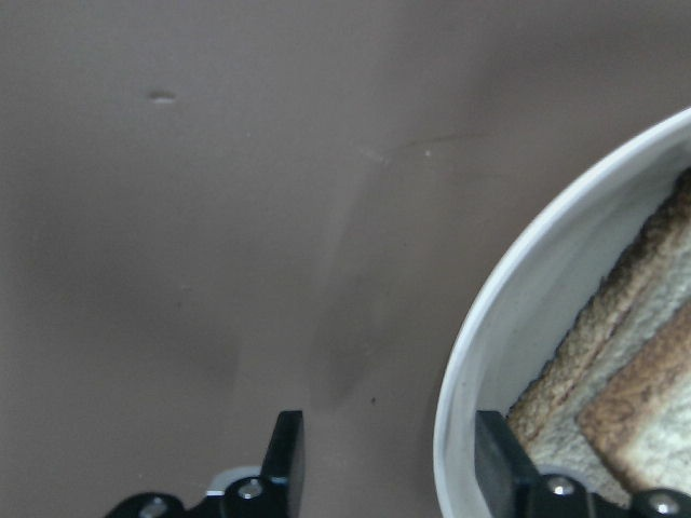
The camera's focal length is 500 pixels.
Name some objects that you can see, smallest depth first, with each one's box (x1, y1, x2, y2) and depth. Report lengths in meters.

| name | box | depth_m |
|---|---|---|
| bread slice | [509, 172, 691, 504] | 0.151 |
| bread slice | [578, 302, 691, 492] | 0.157 |
| white bowl | [434, 109, 691, 518] | 0.161 |

